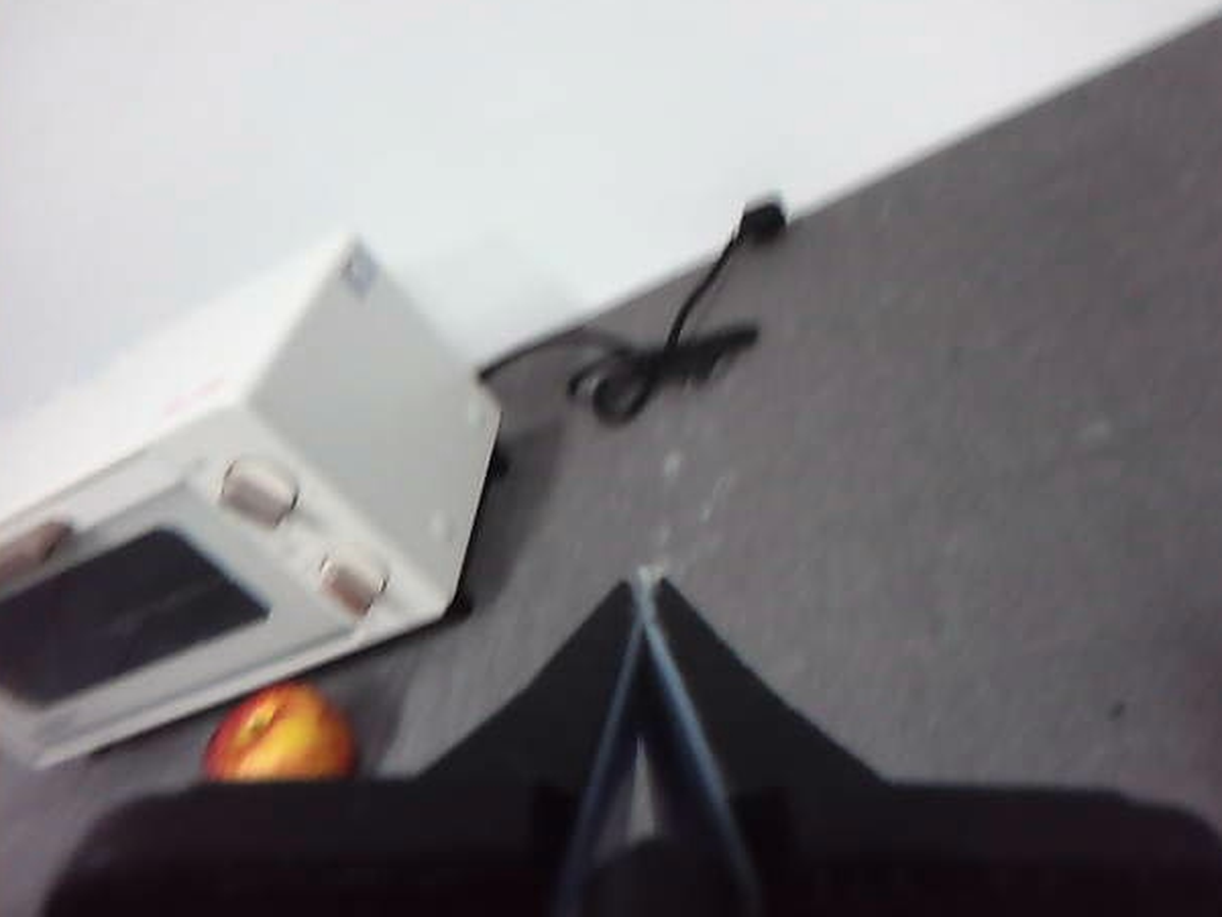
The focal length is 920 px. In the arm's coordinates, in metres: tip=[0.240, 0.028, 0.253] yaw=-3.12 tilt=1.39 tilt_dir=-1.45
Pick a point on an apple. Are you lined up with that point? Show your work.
Apple: pixel (282, 736)
Going straight down, the gripper lands: below the image
Offset right in the image ≈ -0.301 m
Offset up in the image ≈ 0.213 m
Image right, in the arm's axes = (cos(yaw), sin(yaw)) = (cos(-3.12), sin(-3.12)) = (-1.000, -0.022)
Image up, in the arm's axes = (-sin(yaw), cos(yaw)) = (0.022, -1.000)
Move = offset right · image right + offset up · image up = -0.301 · (-1.000, -0.022) + 0.213 · (0.022, -1.000) = (0.306, -0.206) m
New position = tip + move = (0.240, 0.028) + (0.306, -0.206) = (0.546, -0.178) m
Distance to move = √(0.306² + (-0.206)²) = 0.369 m
Lined up (within 0.02 m)? 0.369 ≥ 0.02, so no
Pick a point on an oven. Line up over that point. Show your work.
Oven: pixel (227, 500)
Going straight down, the gripper lands: below the image
Offset right in the image ≈ -0.279 m
Offset up in the image ≈ 0.275 m
Image right, in the arm's axes = (cos(yaw), sin(yaw)) = (cos(-3.12), sin(-3.12)) = (-1.000, -0.022)
Image up, in the arm's axes = (-sin(yaw), cos(yaw)) = (0.022, -1.000)
Move = offset right · image right + offset up · image up = -0.279 · (-1.000, -0.022) + 0.275 · (0.022, -1.000) = (0.285, -0.269) m
New position = tip + move = (0.240, 0.028) + (0.285, -0.269) = (0.525, -0.241) m
Distance to move = √(0.285² + (-0.269)²) = 0.392 m
Already lined up (within 0.02 m)? 0.392 ≥ 0.02, so no
